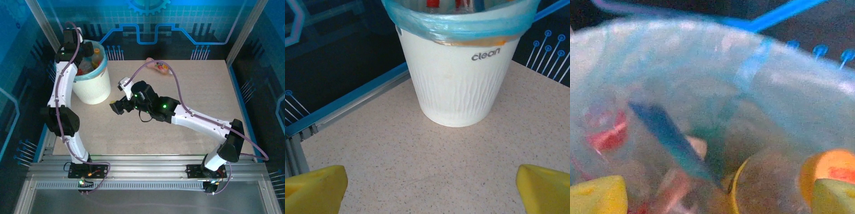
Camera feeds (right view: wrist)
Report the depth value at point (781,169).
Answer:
It's 8 in away.
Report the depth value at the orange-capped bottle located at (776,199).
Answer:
It's 7 in away.
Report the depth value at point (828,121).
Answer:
It's 7 in away.
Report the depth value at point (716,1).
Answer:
It's 14 in away.
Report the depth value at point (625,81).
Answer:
It's 8 in away.
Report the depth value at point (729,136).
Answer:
It's 10 in away.
